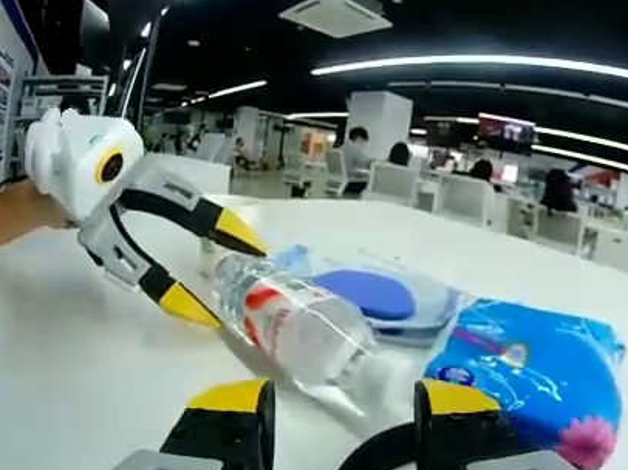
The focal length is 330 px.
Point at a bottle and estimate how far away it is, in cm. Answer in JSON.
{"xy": [316, 333], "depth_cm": 19.2}
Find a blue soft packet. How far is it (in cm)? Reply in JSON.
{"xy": [546, 364], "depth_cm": 16.0}
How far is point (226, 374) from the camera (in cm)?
19.8
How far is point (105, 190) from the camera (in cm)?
19.0
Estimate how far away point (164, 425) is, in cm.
14.1
